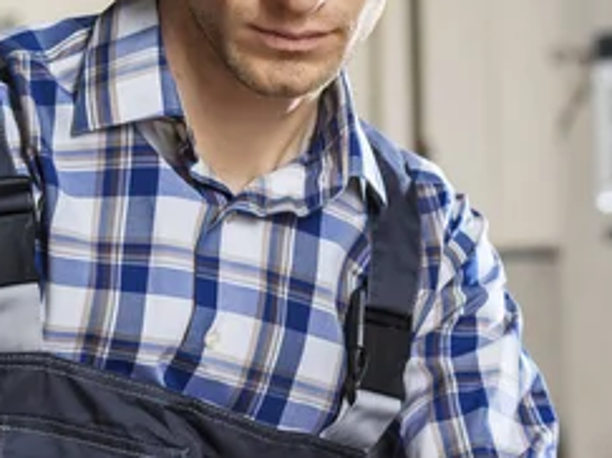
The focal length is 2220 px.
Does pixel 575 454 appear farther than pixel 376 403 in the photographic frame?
Yes

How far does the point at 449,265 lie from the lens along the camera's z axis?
2.02 m

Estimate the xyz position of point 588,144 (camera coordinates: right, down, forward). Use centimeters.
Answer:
(83, -25, 663)

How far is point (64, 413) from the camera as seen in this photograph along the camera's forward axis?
6.10 ft

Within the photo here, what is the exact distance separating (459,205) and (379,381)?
0.20 m

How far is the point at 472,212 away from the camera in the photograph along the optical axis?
209 centimetres

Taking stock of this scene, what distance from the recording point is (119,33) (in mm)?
1962

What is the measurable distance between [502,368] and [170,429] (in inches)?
12.1

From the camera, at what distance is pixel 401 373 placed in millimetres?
1981

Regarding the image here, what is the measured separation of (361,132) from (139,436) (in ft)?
1.16

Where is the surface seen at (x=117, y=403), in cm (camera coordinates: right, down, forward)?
(-16, 15, 188)

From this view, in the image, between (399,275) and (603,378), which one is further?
(603,378)

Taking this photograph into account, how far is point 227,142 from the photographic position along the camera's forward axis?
1.96 meters

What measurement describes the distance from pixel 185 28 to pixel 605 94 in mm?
4575

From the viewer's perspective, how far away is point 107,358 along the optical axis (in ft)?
6.26

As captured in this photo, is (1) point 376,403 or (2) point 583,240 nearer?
(1) point 376,403

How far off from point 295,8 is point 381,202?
28 centimetres

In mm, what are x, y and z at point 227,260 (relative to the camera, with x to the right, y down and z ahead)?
(-69, 28, 1950)

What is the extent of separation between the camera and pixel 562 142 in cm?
669

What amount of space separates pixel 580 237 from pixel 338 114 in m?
4.72

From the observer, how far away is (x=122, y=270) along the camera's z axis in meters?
1.91
